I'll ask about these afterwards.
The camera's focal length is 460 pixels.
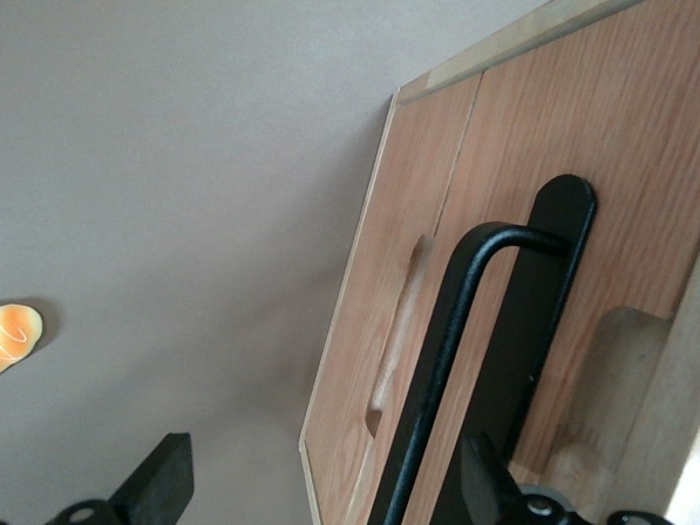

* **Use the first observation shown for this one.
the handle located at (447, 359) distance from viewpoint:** 13.8 centimetres.
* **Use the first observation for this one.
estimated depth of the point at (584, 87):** 15.2 centimetres.
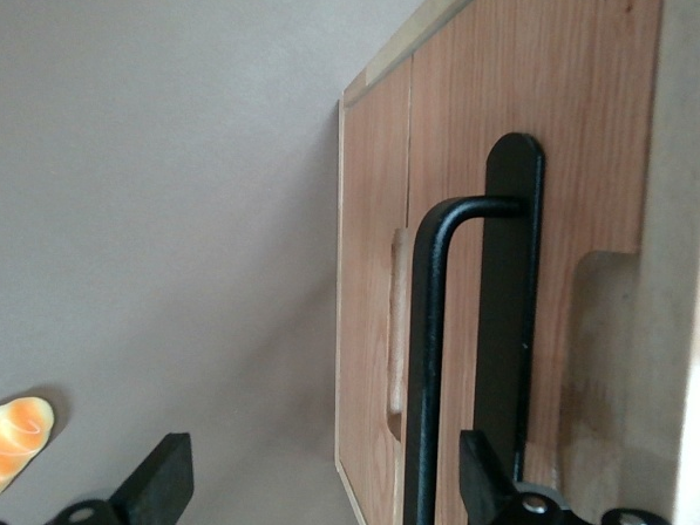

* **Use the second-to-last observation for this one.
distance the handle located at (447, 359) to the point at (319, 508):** 23.5 centimetres.
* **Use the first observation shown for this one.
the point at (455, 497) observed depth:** 15.8 centimetres.
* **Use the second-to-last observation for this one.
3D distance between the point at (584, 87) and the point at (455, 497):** 14.8 centimetres.
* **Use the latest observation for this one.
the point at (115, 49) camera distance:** 33.0 centimetres.
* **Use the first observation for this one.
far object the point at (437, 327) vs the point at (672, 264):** The point at (437, 327).
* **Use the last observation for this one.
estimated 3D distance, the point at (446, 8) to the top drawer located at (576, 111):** 9.3 centimetres.
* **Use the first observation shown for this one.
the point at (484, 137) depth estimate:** 21.0 centimetres.
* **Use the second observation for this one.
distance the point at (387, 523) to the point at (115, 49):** 36.8 centimetres.
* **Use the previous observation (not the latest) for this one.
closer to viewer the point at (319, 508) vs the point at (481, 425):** The point at (481, 425).
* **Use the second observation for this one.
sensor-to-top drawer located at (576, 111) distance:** 11.9 centimetres.
